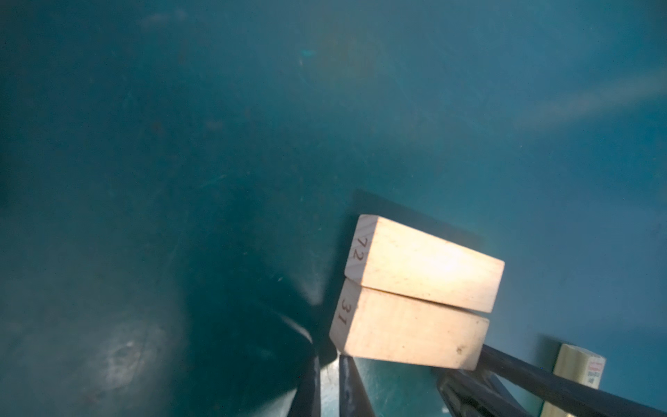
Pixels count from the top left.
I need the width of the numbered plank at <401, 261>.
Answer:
Looks like 24 mm.
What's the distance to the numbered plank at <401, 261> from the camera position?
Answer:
About 88 mm.
